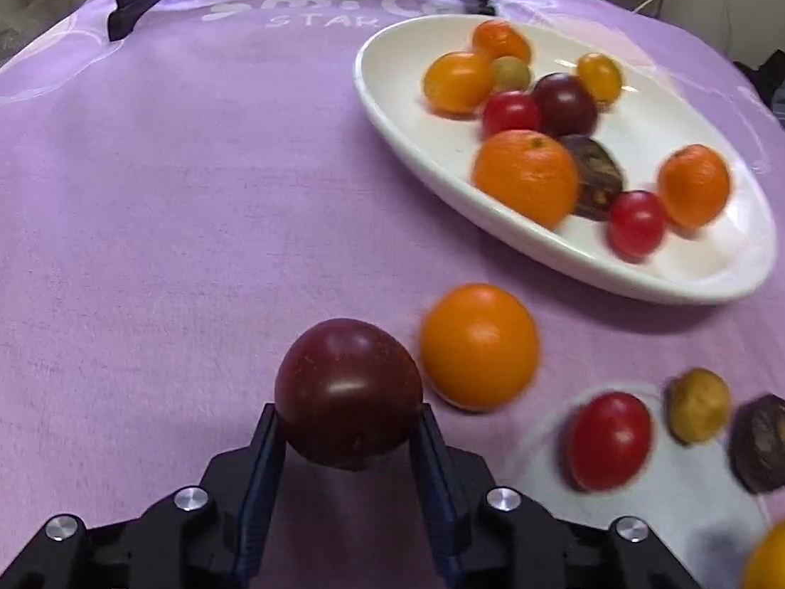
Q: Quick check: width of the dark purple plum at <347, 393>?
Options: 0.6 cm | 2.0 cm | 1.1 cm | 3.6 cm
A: 3.6 cm
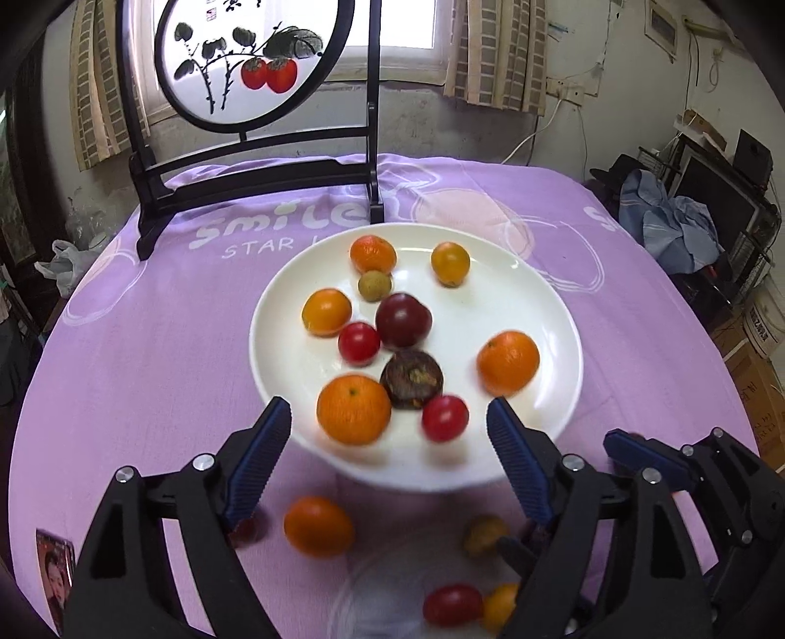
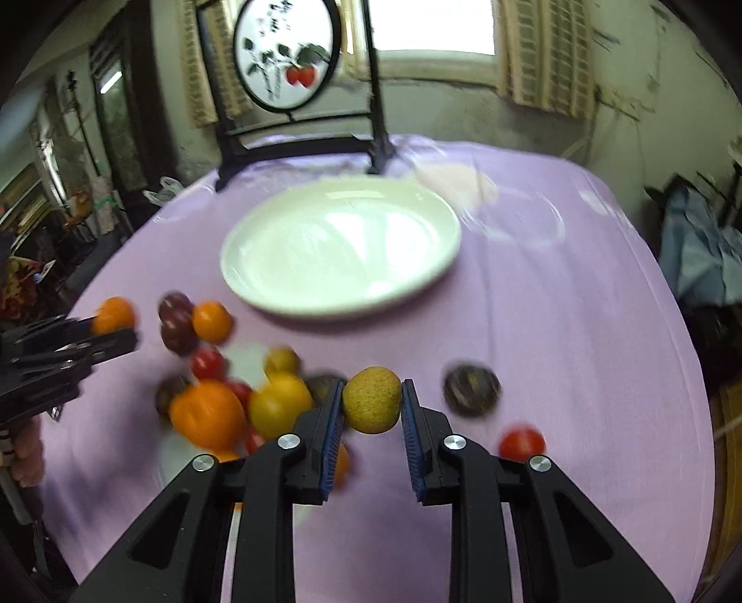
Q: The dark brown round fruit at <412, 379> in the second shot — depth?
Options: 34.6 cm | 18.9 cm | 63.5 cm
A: 18.9 cm
